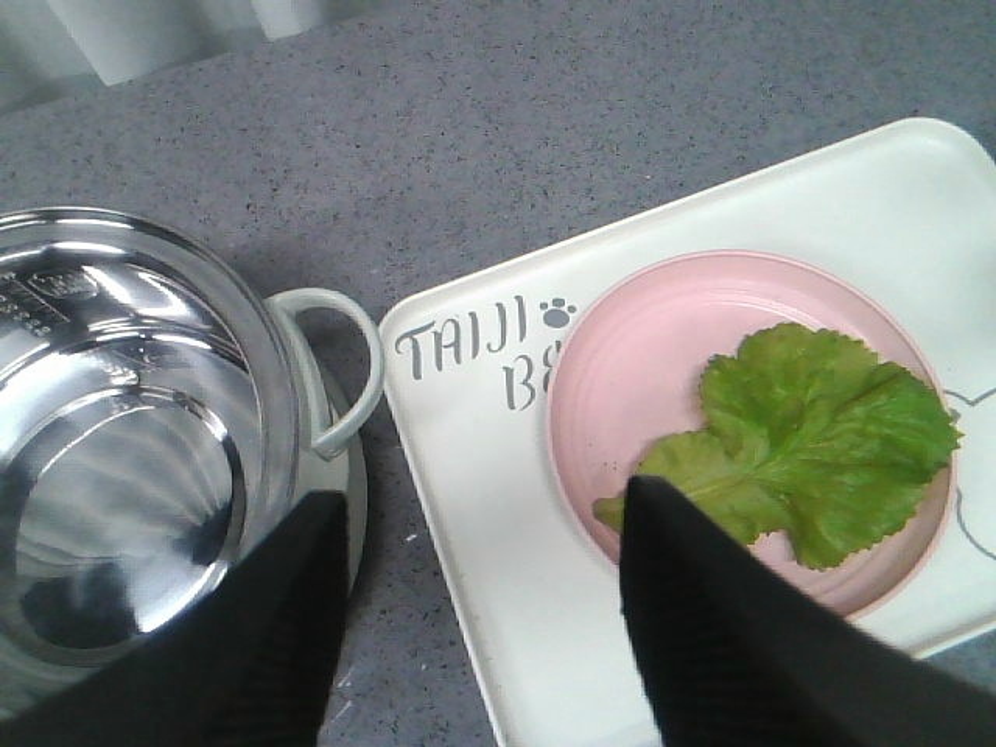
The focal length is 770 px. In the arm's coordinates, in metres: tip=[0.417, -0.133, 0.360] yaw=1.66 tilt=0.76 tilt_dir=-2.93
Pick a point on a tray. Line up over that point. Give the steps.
Tray: pixel (887, 209)
Going straight down, the gripper lands at: (525, 612)
Gap right in the picture: about 0.213 m
Gap up in the picture: about 0.222 m
Picture right, in the arm's axes = (cos(yaw), sin(yaw)) = (cos(1.66), sin(1.66)) = (-0.089, 0.996)
Picture up, in the arm's axes = (-sin(yaw), cos(yaw)) = (-0.996, -0.089)
Move = gap right * picture right + gap up * picture up = 0.213 * (-0.089, 0.996) + 0.222 * (-0.996, -0.089) = (-0.240, 0.192) m
Target = tip + move = (0.417, -0.133) + (-0.240, 0.192) = (0.177, 0.059) m
Length of the move = sqrt((-0.240)^2 + 0.192^2) = 0.307 m
Lined up to begin with (within 0.02 m)? 0.307 >= 0.02, so no
